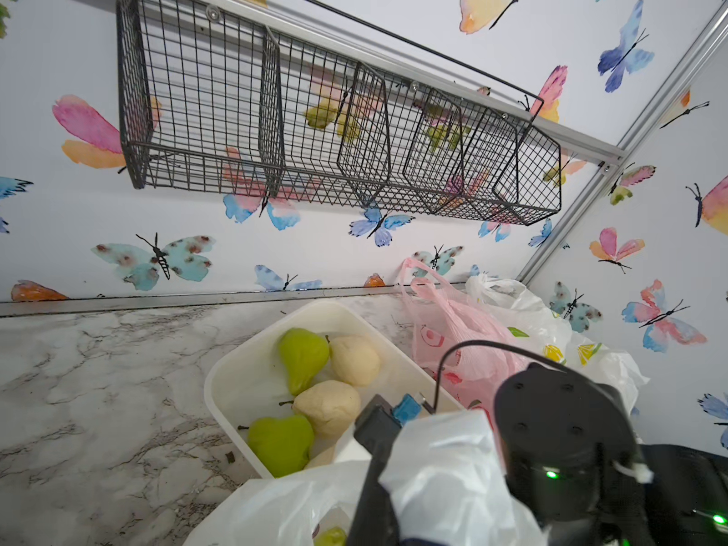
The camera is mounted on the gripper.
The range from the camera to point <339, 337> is 51 cm.
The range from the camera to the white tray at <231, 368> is 42 cm.
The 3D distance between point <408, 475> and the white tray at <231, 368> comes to 40 cm.
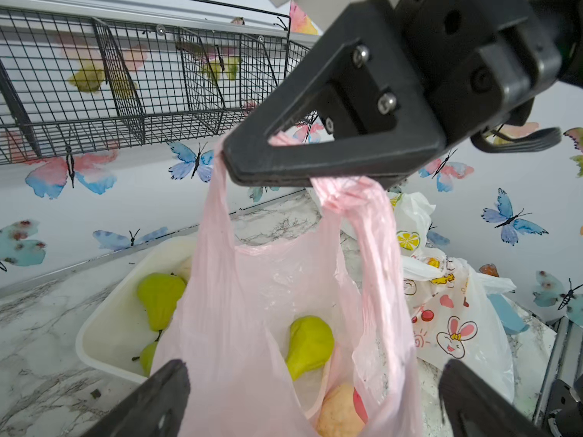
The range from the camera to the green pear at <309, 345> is 38 cm.
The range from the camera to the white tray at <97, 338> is 41 cm.
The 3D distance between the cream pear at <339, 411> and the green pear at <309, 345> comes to 9 cm.
